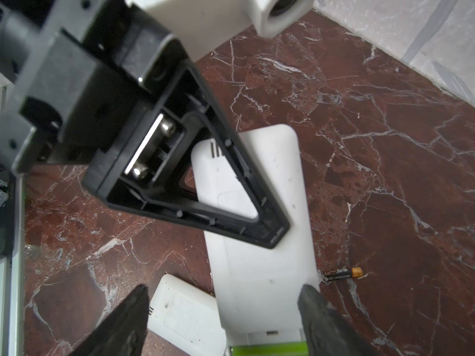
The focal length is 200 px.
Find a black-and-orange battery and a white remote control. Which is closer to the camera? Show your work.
Black-and-orange battery: at (341, 273), depth ~ 22.7 cm
White remote control: at (254, 268), depth ~ 9.7 cm
Comparison: 9.7 < 22.7
Closer: white remote control
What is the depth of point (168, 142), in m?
0.085
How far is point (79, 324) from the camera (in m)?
0.237
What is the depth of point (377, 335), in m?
0.206
